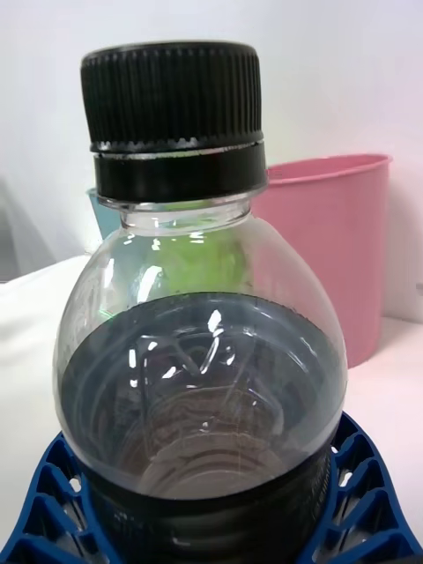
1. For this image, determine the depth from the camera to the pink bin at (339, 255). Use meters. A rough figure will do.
0.34
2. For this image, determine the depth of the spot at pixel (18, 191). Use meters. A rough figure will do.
1.24
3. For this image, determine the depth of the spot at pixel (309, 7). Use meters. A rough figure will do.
0.40
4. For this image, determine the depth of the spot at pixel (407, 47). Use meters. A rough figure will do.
0.36
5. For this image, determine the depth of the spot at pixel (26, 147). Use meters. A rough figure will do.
1.05
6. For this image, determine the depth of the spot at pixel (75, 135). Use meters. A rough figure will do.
0.84
